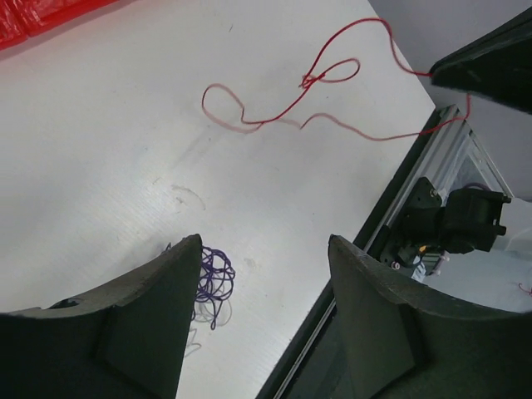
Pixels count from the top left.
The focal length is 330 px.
### How far does the red tray at pixel (39, 16) sit to either side of the jaws (centimeters)? Return JSON. Use signs: + is right.
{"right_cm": -20.8}

### Along the gripper's forward direction, how far do the fingertips have left to the red tray at pixel (39, 16) (centimeters)? Return JSON.
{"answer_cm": 23.9}

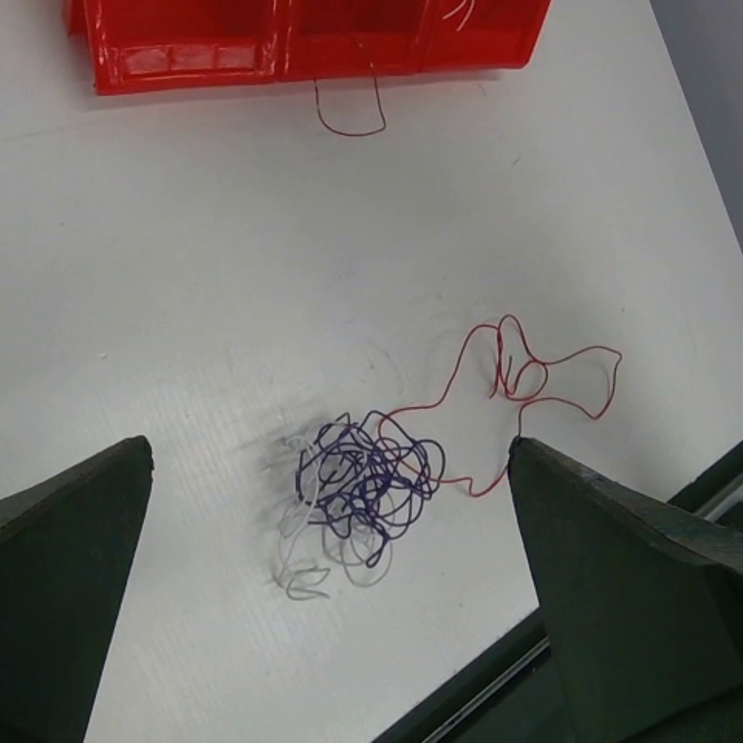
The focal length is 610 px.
### How far does the red tray at pixel (150, 45) sit to either side of the jaws (centimeters)? Return JSON. Positive means right.
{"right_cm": -10.7}

### Along the gripper's forward direction, how far do the fingertips have left to the red tray at pixel (150, 45) (centimeters)? Return JSON.
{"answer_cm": 29.6}

